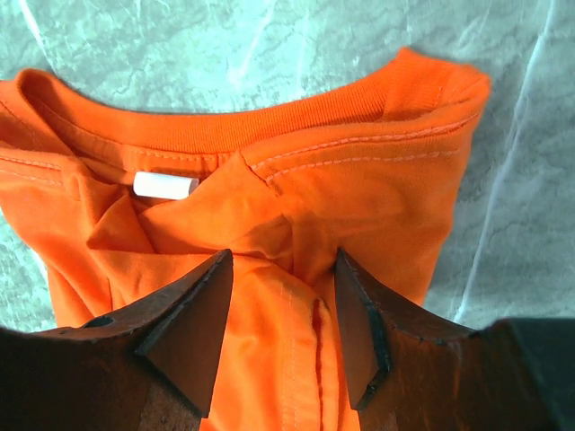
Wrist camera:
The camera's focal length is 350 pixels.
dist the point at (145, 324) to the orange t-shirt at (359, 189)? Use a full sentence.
distance from the point at (145, 324) to the orange t-shirt at (359, 189) is roughly 3.4 inches
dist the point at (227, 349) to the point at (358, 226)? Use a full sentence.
distance from the point at (227, 349) to the point at (358, 226) is roughly 3.8 inches
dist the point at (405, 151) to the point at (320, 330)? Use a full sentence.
distance from the point at (405, 151) to the point at (320, 330) is roughly 3.4 inches
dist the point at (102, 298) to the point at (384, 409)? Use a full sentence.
distance from the point at (102, 298) to the point at (384, 409) is roughly 7.0 inches
